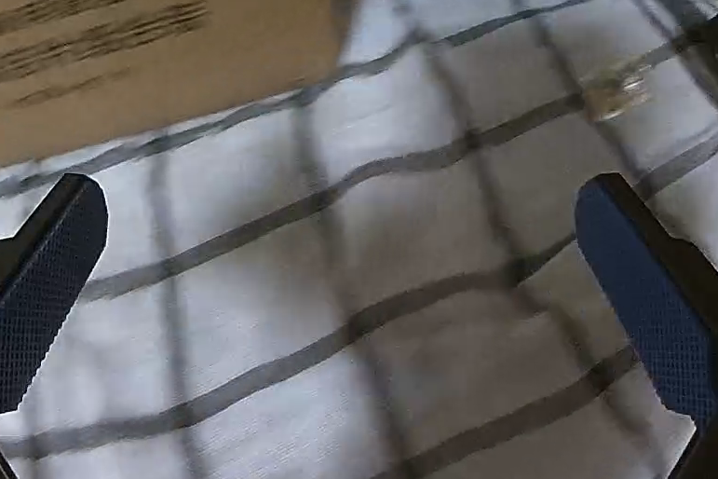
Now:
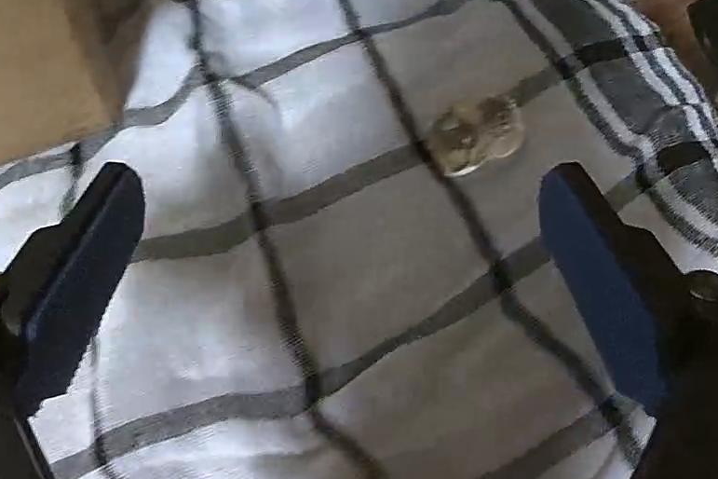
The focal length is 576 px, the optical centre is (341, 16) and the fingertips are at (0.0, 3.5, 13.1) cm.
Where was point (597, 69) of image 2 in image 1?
[700, 47]
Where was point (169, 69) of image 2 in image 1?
[381, 32]
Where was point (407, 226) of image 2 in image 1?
[575, 153]
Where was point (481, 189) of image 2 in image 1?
[625, 128]
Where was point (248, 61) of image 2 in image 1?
[443, 29]
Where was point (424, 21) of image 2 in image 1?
[571, 7]
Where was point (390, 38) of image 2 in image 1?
[548, 18]
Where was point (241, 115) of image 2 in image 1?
[451, 67]
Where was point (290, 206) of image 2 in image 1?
[491, 135]
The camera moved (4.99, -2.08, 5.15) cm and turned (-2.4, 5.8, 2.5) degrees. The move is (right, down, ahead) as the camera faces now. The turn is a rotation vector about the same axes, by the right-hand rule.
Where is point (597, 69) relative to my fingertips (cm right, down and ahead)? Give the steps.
Same point in image 1: (700, 47)
Lens distortion: significant, but it mostly cancels in the depth
With the camera's turn undone = (700, 47) rotated by (2.4, -5.8, -2.5) degrees = (624, 8)
Shift in y = 8 − 69 = -61 px
Pixels from centre = 8 − 16 = -8 px
Depth = (focal length × move down − pixels from centre × move ahead) / shift = (576 × (-2.08) − (-8) × 5.15) / (-61) = (-1198.08 − (-41.2)) / (-61) = -1156.88 / (-61) = 19.0 cm
Right of the camera ≈ 9.1 cm
Down from the camera ≈ 1.9 cm
Offset = (right, down, depth) − fingertips = (9.1, 1.9, 19.0) − (0.0, 3.5, 13.1) = (9.1, -1.6, 5.9) cm
Is that point where the fingertips would close? no
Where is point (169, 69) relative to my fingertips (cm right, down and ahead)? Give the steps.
Same point in image 1: (381, 32)
Lens distortion: small
With the camera's turn undone = (381, 32) rotated by (2.4, -5.8, -2.5) degrees = (323, 7)
Shift in x = 323 − 169 = 154 px
Pixels from centre = 323 − 341 = -18 px
Depth = (focal length × move right − pixels from centre × move ahead) / shift = (576 × 4.99 − (-18) × 5.15) / 154 = (2874.24 − (-92.7)) / 154 = 2966.94 / 154 = 19.3 cm
Right of the camera ≈ -5.9 cm
Down from the camera ≈ 1.8 cm
Offset = (right, down, depth) − fingertips = (-5.9, 1.8, 19.3) − (0.0, 3.5, 13.1) = (-5.9, -1.7, 6.2) cm
Is that point where the fingertips would close? no
